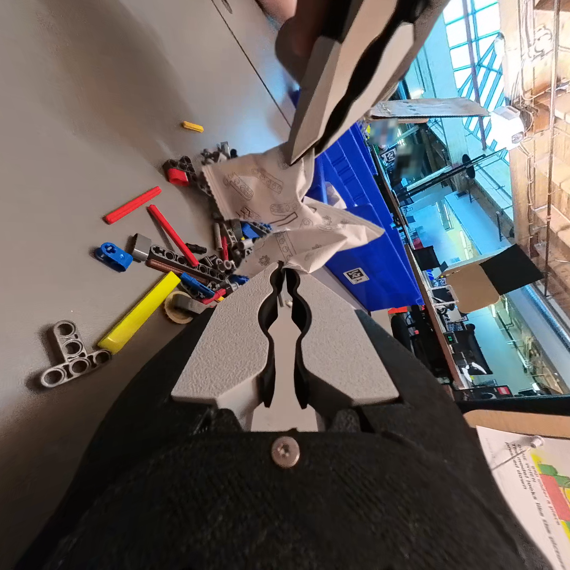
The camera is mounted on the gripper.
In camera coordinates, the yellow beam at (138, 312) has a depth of 121 millimetres.
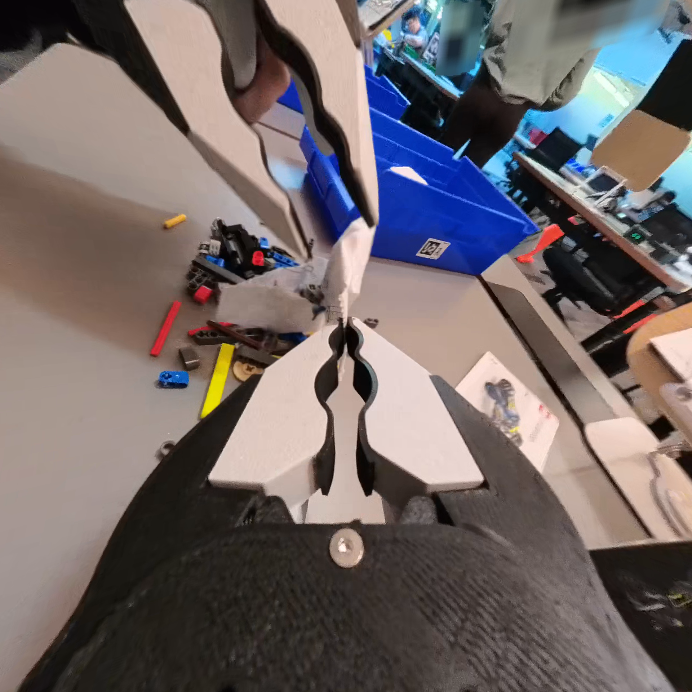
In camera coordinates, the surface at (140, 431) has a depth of 156 millimetres.
